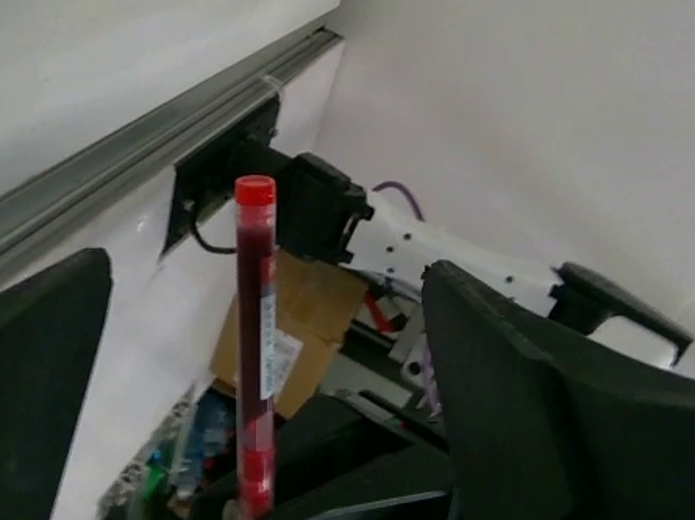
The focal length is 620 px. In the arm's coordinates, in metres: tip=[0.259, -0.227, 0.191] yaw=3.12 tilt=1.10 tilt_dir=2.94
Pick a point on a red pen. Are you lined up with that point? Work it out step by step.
Red pen: pixel (253, 331)
Going straight down, the gripper lands: left of the picture
Gap right in the picture ≈ -0.003 m
Gap up in the picture ≈ -0.050 m
Picture right, in the arm's axes = (cos(yaw), sin(yaw)) = (cos(3.12), sin(3.12)) = (-1.000, 0.022)
Picture up, in the arm's axes = (-sin(yaw), cos(yaw)) = (-0.022, -1.000)
Move = gap right * picture right + gap up * picture up = -0.003 * (-1.000, 0.022) + (-0.050) * (-0.022, -1.000) = (0.004, 0.050) m
New position = tip + move = (0.259, -0.227) + (0.004, 0.050) = (0.263, -0.177) m
Length of the move = sqrt(0.004^2 + 0.050^2) = 0.050 m
Lined up (within 0.02 m)? 0.050 >= 0.02, so no
